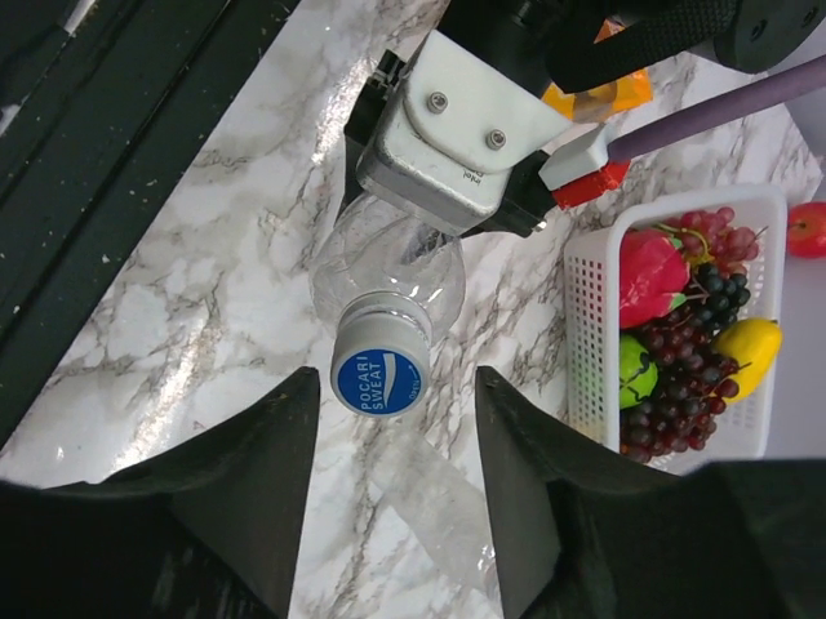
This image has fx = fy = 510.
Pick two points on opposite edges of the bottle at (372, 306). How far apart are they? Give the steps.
True span ≈ 5.7 cm
Edge pixels: (311, 281), (443, 336)
Apparent span = √((443 − 311)² + (336 − 281)²) = 143 px
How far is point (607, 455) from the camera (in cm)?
8.2
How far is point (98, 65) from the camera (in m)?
0.34
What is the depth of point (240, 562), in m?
0.08
